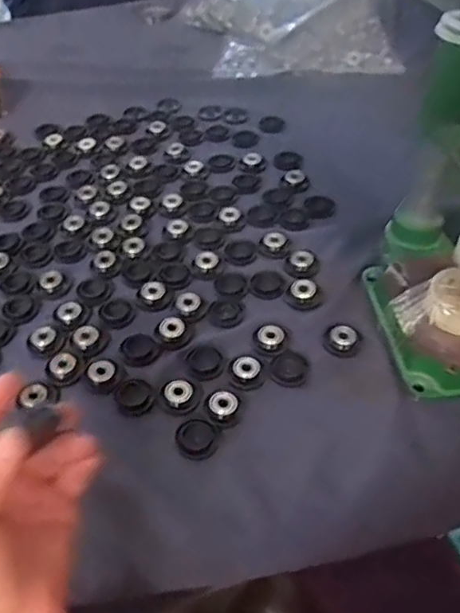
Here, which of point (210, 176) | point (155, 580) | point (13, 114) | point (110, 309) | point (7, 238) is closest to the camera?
point (155, 580)

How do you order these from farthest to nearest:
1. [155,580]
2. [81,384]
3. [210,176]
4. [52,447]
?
1. [210,176]
2. [81,384]
3. [155,580]
4. [52,447]

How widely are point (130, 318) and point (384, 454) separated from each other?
0.240 meters

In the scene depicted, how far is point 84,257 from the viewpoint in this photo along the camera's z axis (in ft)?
1.903

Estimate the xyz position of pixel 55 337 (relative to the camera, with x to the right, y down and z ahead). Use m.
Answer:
(-0.153, 0.027, 0.509)

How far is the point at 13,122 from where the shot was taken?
0.765 meters

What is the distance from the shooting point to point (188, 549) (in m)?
0.403

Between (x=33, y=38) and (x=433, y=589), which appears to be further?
(x=33, y=38)

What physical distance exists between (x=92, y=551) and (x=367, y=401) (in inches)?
9.29

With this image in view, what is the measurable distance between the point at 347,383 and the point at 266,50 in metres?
0.550

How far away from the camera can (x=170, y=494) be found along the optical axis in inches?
16.42

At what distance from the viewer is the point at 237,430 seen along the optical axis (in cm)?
46.0

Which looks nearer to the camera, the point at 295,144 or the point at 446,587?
the point at 446,587

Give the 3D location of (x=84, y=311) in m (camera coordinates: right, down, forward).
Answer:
(-0.134, 0.005, 0.536)

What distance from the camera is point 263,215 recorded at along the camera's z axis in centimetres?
63.2

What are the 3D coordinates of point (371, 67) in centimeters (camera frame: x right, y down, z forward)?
(19.3, -33.0, 82.9)

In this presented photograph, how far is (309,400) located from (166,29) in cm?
74.9

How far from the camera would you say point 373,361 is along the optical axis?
0.502 meters

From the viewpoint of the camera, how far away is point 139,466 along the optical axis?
0.425 metres

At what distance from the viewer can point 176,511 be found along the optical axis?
0.411 meters

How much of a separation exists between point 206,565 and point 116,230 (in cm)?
34.2

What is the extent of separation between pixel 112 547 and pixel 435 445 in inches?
9.54

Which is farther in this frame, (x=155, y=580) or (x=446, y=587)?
(x=446, y=587)
